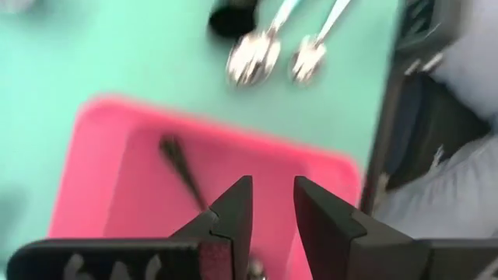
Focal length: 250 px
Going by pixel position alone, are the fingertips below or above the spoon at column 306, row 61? below
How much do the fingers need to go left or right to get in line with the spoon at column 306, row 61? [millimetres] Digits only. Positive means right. +41
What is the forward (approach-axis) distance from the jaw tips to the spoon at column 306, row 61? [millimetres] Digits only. 149
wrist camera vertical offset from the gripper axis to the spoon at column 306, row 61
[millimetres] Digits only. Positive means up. +47
